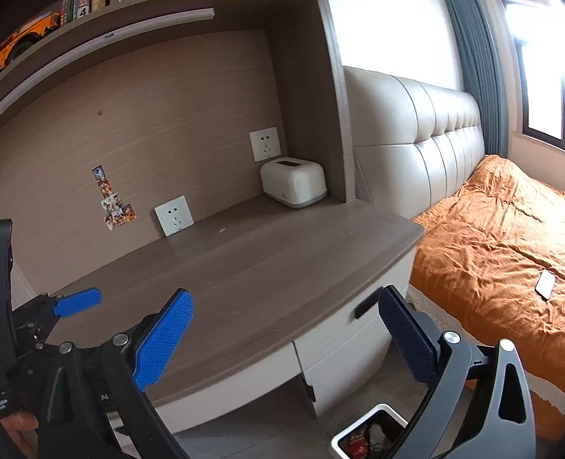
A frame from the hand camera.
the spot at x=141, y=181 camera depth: 0.472 m
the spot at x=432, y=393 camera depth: 0.043 m
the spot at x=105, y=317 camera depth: 0.314 m
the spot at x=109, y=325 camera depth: 0.298 m
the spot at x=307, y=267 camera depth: 0.365 m
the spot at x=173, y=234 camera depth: 0.551 m
